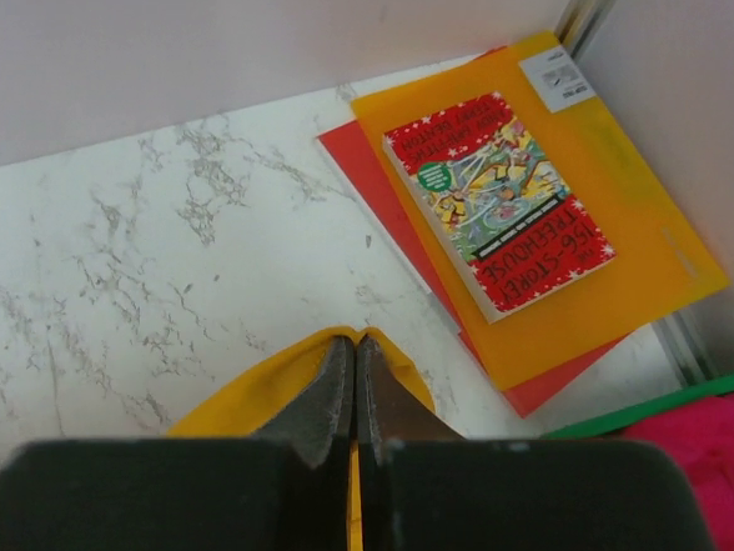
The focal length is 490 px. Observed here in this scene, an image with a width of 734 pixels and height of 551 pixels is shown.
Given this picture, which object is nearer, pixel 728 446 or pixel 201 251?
pixel 728 446

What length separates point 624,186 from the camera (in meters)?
0.467

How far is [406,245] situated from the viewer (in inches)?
17.29

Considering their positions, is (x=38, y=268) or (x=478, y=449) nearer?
(x=478, y=449)

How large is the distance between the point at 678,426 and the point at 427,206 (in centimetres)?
25.2

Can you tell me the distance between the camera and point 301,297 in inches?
17.22

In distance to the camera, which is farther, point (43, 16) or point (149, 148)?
point (149, 148)

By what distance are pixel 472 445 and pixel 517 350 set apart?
39.8cm

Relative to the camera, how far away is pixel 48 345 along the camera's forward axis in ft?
1.359

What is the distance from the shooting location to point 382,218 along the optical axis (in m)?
0.448

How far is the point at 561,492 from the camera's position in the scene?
0.032 meters

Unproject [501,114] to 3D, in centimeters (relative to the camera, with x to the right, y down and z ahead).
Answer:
(13.0, -15.6, 47.3)

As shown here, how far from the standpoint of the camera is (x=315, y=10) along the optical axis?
0.418 meters

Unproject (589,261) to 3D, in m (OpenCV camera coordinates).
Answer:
(0.193, -0.012, 0.422)

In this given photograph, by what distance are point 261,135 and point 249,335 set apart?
203 millimetres

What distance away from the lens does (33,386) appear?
40.3 centimetres

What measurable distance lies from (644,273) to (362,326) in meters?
0.259

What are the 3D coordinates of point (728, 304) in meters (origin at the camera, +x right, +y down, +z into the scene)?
(0.332, 0.026, 0.446)

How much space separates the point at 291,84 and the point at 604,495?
20.07 inches

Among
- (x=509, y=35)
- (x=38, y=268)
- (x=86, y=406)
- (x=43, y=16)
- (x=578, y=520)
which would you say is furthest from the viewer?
(x=509, y=35)

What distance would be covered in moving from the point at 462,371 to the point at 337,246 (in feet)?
0.520

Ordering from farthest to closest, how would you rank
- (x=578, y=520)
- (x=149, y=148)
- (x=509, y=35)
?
(x=509, y=35) > (x=149, y=148) > (x=578, y=520)

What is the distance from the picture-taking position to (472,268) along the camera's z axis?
407 mm
